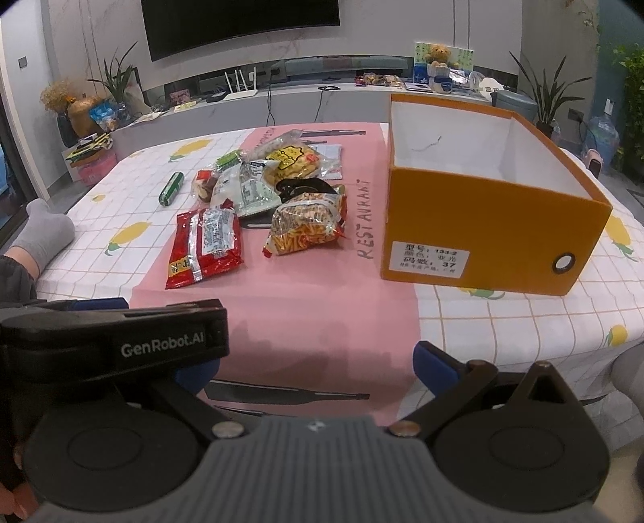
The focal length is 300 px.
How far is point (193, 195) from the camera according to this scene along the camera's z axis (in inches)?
17.38

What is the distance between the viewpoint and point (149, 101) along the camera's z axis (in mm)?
1686

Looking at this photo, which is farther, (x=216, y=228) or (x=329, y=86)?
(x=329, y=86)

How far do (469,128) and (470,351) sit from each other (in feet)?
1.192

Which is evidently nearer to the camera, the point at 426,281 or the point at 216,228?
the point at 426,281

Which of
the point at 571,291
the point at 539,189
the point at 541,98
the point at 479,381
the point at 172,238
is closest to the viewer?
the point at 479,381

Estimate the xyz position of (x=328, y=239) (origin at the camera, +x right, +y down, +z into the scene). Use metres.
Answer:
(0.009, -0.031, 0.293)

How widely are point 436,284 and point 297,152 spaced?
0.285 meters

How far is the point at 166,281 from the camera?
0.306m

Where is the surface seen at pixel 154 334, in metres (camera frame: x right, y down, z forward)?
(-0.053, 0.021, 0.086)

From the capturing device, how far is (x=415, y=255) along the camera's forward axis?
0.830 ft

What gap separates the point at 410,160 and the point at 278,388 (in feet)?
1.200

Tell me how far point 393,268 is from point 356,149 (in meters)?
0.322

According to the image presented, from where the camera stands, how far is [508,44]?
1184mm

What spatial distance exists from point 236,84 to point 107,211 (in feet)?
5.007

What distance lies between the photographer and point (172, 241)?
360mm

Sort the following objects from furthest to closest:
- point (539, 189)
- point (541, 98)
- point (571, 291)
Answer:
1. point (541, 98)
2. point (571, 291)
3. point (539, 189)

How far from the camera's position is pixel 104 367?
0.070 metres

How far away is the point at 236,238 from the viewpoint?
320mm

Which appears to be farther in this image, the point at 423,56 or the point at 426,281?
the point at 423,56

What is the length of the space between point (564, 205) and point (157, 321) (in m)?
0.276

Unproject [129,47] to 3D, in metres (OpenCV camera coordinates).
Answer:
(-1.304, -1.544, 1.332)

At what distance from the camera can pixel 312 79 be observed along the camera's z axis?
5.219 ft
